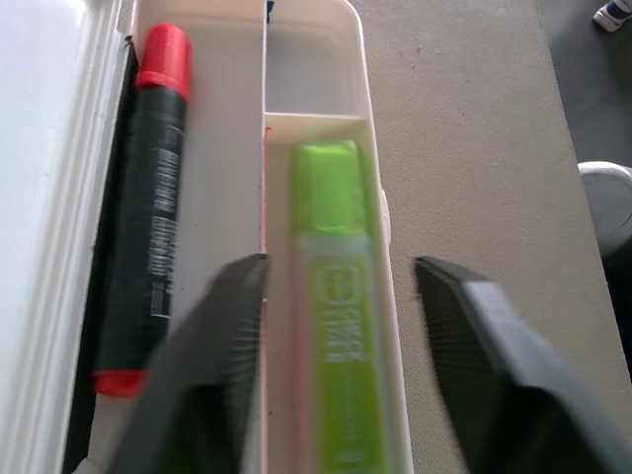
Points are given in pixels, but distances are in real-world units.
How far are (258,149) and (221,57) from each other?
3.8 centimetres

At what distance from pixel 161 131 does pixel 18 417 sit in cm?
7.5

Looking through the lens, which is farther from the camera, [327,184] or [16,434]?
[327,184]

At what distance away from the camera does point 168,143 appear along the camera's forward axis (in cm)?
11.1

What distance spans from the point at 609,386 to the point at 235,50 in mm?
208

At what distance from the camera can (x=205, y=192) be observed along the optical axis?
115mm

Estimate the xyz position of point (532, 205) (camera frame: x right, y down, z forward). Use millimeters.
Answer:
(111, -16, 197)

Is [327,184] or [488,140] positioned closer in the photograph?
[327,184]

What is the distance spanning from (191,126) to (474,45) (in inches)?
7.62

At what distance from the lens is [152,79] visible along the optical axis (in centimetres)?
11.5

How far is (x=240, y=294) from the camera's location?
0.08m

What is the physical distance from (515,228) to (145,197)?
0.17 metres

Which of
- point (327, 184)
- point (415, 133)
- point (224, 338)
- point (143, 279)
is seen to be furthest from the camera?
point (415, 133)

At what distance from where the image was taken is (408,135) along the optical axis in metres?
0.20

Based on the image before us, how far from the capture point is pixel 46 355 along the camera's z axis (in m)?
0.08

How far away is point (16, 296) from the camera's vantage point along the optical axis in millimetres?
79

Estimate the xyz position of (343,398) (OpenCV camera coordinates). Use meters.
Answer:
(0.008, 0.044, 0.107)

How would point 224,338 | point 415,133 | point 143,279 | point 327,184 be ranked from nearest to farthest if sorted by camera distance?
point 224,338, point 143,279, point 327,184, point 415,133

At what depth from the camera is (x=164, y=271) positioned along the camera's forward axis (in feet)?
0.32

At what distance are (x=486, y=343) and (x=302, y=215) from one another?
0.252 ft

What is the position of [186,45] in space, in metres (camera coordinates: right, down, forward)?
(-0.042, -0.063, 0.126)

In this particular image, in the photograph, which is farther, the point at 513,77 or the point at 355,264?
the point at 513,77

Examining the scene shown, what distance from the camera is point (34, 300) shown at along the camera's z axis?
8.2 centimetres
